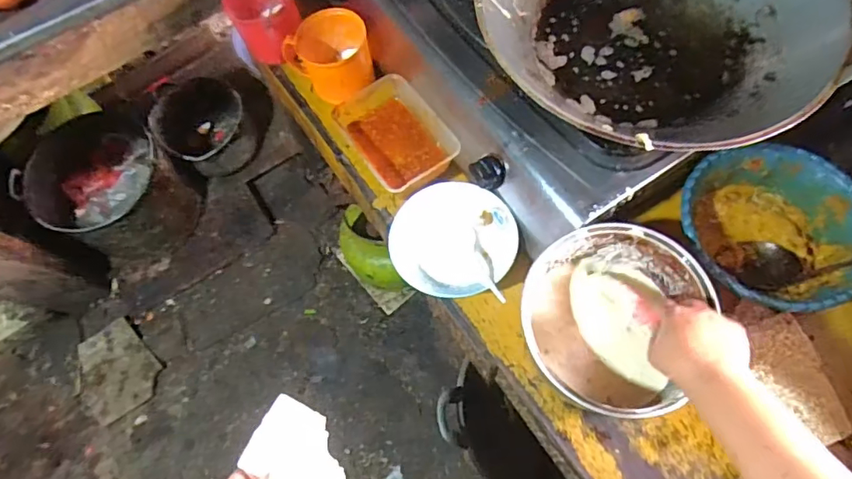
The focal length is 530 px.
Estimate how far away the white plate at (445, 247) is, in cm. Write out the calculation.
Edges: (387, 240), (519, 240)
Physical span ~ 17.4 cm
Span in the image = 519 - 387 = 132 px
Depth = focal length * physical span / span in the image = 530 * 17.4 / 132 = 69.9 cm
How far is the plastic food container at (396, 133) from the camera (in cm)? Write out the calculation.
Edges: (365, 87), (433, 179)
Physical span ~ 16.2 cm
Span in the image = sqrt((433 - 365)**2 + (179 - 87)**2) = 114 px
Depth = focal length * physical span / span in the image = 530 * 16.2 / 114 = 75.3 cm
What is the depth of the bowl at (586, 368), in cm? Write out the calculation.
Edges: (520, 309), (722, 309)
Physical span ~ 23.0 cm
Span in the image = 722 - 520 = 202 px
Depth = focal length * physical span / span in the image = 530 * 23.0 / 202 = 60.3 cm
